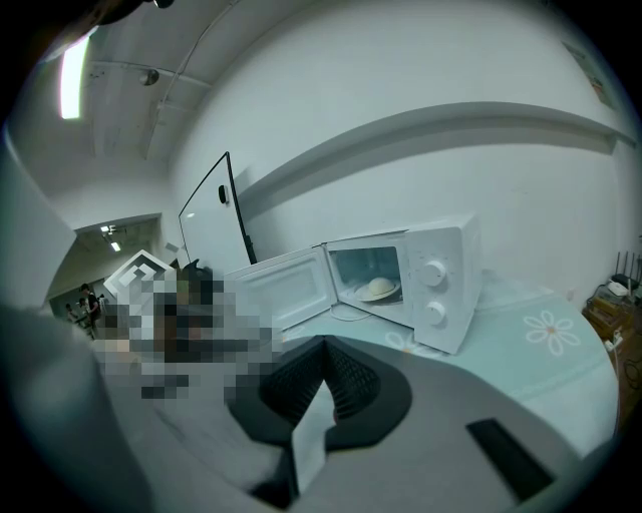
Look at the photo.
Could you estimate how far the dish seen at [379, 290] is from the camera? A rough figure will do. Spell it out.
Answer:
four hundred sixty-six millimetres
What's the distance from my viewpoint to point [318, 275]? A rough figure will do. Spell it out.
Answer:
five hundred sixty-one millimetres
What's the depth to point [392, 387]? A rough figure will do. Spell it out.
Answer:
forty-nine millimetres
